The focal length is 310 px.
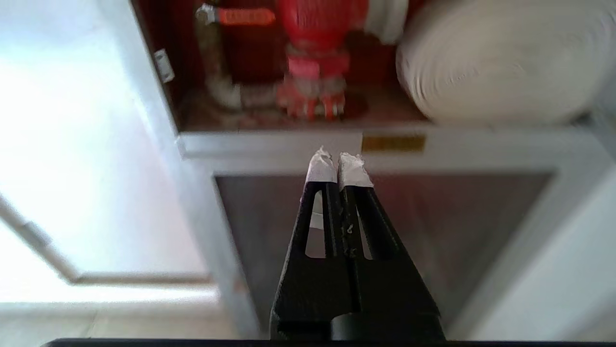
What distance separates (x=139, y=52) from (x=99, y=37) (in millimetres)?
285

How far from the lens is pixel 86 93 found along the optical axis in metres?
0.632

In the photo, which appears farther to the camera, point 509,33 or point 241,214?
point 241,214

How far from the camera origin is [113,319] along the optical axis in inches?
46.45

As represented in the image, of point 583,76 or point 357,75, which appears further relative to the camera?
point 357,75

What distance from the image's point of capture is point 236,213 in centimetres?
54.8

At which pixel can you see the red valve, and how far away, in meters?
(315, 57), 0.416 meters

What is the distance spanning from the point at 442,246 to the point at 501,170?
200 mm

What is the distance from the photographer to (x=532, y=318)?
0.647 metres

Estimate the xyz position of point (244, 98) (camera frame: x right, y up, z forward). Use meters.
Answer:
(-0.100, 0.118, 0.484)

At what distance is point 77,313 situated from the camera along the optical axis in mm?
1188

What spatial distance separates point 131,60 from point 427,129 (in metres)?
0.391

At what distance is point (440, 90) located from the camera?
426 millimetres

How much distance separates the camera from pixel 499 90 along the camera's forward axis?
427 millimetres

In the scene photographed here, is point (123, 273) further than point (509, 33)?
Yes

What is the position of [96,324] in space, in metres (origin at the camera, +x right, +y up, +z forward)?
(-0.805, -0.568, 1.168)

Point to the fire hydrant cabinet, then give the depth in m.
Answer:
(270, 144), 0.450 m

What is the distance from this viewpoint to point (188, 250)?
3.246 ft

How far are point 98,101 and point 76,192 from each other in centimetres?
32.1
